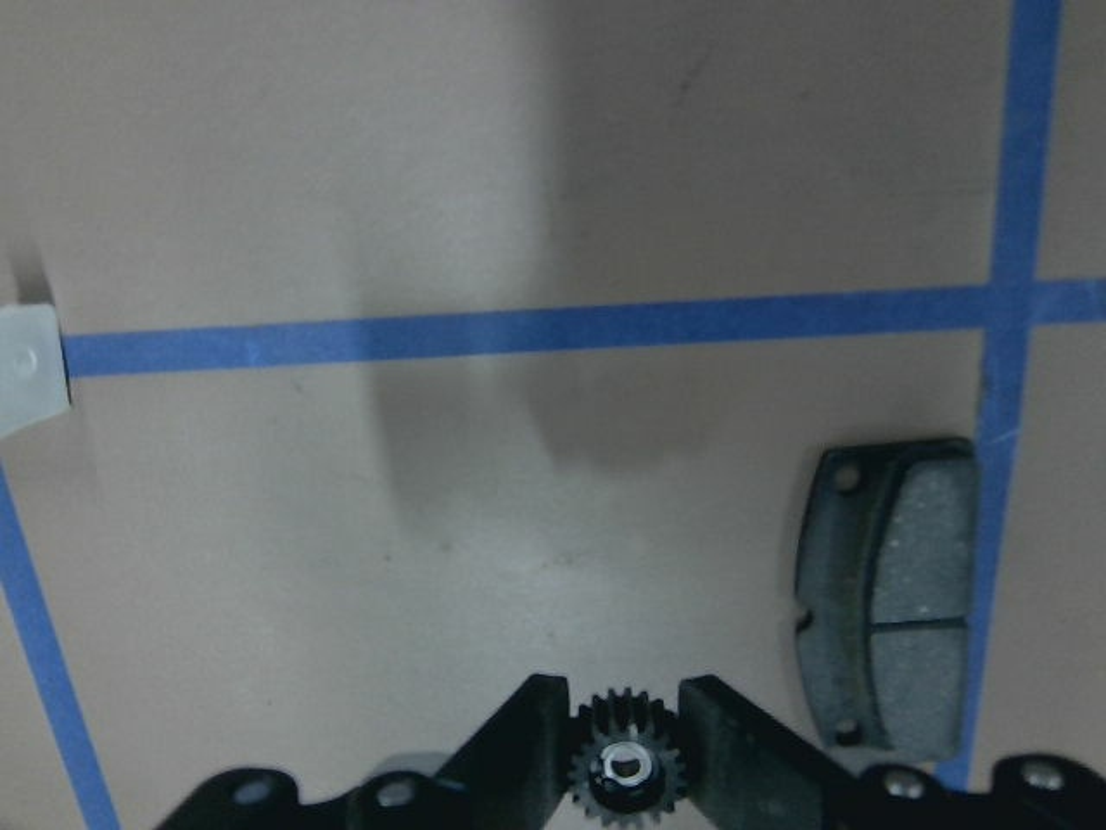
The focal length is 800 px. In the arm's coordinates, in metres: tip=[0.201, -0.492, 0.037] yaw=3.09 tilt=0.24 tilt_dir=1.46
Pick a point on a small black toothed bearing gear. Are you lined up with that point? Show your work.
Small black toothed bearing gear: pixel (628, 770)
Where the gripper would land: (619, 705)
Gap right in the picture ≈ 0.001 m
Gap up in the picture ≈ 0.005 m (measured parallel to the ground, though from here the point appears below the landing spot)
Picture right, in the arm's axes = (cos(yaw), sin(yaw)) = (cos(3.09), sin(3.09)) = (-0.999, 0.052)
Picture up, in the arm's axes = (-sin(yaw), cos(yaw)) = (-0.052, -0.999)
Move = gap right · picture right + gap up · picture up = 0.001 · (-0.999, 0.052) + 0.005 · (-0.052, -0.999) = (-0.001, -0.005) m
Goal = tip + move = (0.201, -0.492) + (-0.001, -0.005) = (0.200, -0.497) m
Length of the move = √((-0.001)² + (-0.005)²) = 0.005 m
Lined up (within 0.02 m)? 0.005 < 0.02, so yes
